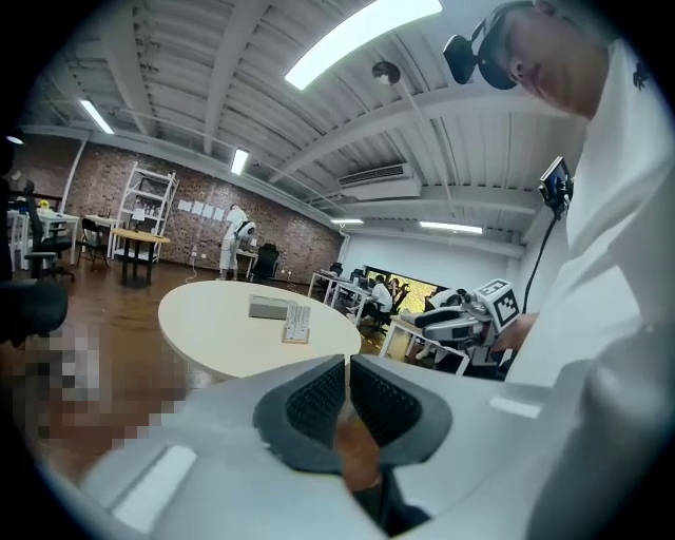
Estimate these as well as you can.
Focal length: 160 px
What depth does the camera see point [374, 191] at? Answer in a sentence.
As far as I can tell, point [374, 191] is 2.69 m from the camera.
Straight-line distance, point [430, 208] to point [204, 266]? Tell me briefly.
The estimated distance from point [204, 266] to point [430, 208] is 5.42 m.
How far does point [223, 188] lie from the point of view of this shot? Tell me briefly.
The camera sees point [223, 188] at a depth of 3.06 m.
Camera-to-point [204, 266] range? Tell me briefly.
Looking through the camera, point [204, 266] is about 3.16 m away.
What is the distance between the camera and point [247, 171]? Tell me briefly.
From the lens, point [247, 171] is about 3.26 m away.
Would you say point [321, 324] sits under 2 m away from the camera? Write 1 for yes and 0 for no.
1
In terms of depth, which comes first from the camera: point [430, 208] or point [338, 245]? Answer in a sentence.
Of point [430, 208] and point [338, 245], the one in front from the camera's view is point [430, 208].
Now find how far point [338, 245] is from point [321, 324]. Answer in a sentence.
In the real scene, point [321, 324] and point [338, 245] are separated by 5.10 m, point to point.
